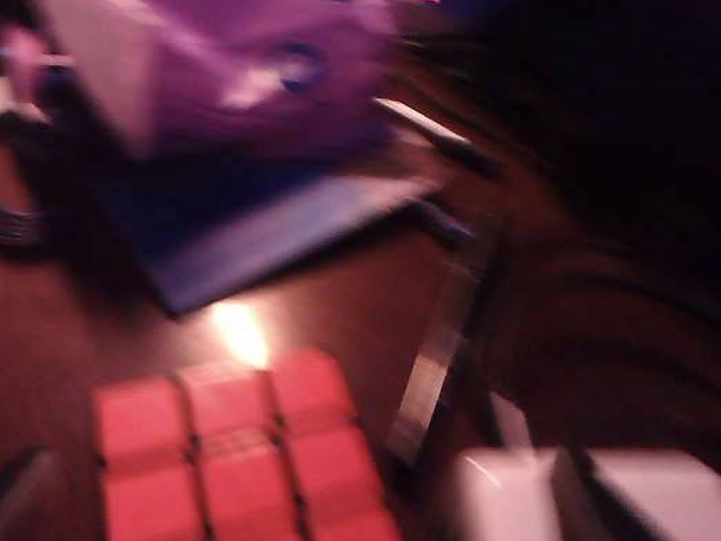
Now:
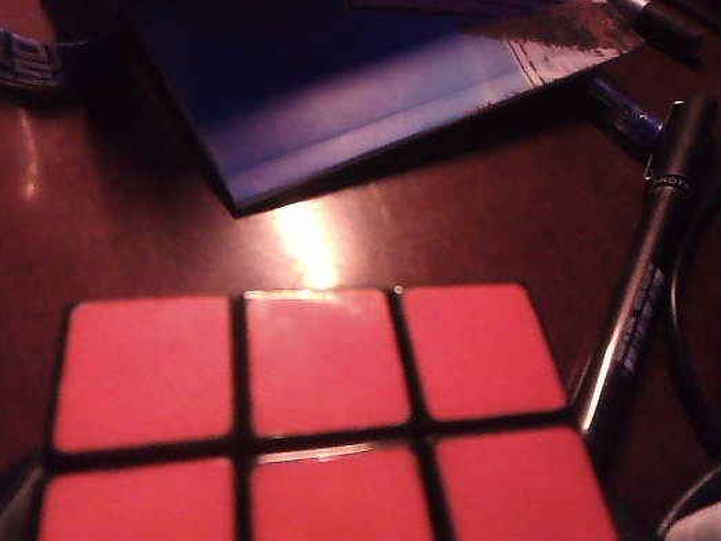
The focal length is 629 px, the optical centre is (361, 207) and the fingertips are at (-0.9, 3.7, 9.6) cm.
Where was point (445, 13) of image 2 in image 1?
[312, 161]
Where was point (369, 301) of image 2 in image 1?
[252, 377]
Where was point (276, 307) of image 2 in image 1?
[202, 385]
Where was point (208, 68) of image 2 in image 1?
[147, 217]
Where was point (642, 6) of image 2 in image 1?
[453, 140]
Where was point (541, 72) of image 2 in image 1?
[379, 200]
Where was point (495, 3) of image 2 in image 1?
[346, 151]
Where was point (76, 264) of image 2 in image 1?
[65, 364]
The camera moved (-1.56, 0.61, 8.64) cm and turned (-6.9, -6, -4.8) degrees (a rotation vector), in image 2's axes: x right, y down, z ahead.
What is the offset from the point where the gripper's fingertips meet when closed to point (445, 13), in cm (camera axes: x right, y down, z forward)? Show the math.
Match in image 1: (312, 161)
Lens distortion: small
With the camera's turn undone = (312, 161) rotated by (6.9, 6, 4.8) degrees = (385, 83)
Disparity in y = 83 - 13 = 70 px
Pixels from centre = 83 - 207 = -124 px
Depth = (focal length * move down - pixels from centre * move ahead) / disparity = (629 * 0.61 - (-124) * 8.64) / 70 = (383.69 - (-1071.36)) / 70 = 1455.05 / 70 = 20.8 cm
Right of the camera = (x - centre x) * depth / focal length = (445 - 361) * 20.8 / 629 = 2.8 cm
Down from the camera = (y - centre y) * depth / focal length = (13 - 207) * 20.8 / 629 = -6.4 cm
Offset = (right, down, depth) - fingertips = (2.8, -6.4, 20.8) - (-0.9, 3.7, 9.6) = (3.7, -10.1, 11.2) cm
Between the fingers? no
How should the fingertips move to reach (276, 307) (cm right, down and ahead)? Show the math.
Match in image 1: (202, 385)
Lens distortion: too large to triangulate
Estimated depth ≈ 7.8 cm
Right of the camera = (x - centre x) * depth / focal length = (276 - 361) * 7.8 / 629 = -1.1 cm
Down from the camera = (y - centre y) * depth / focal length = (307 - 207) * 7.8 / 629 = 1.2 cm
Offset = (right, down, depth) - fingertips = (-1.1, 1.2, 7.8) - (-0.9, 3.7, 9.6) = (-0.2, -2.5, -1.8) cm
Between the fingers? no
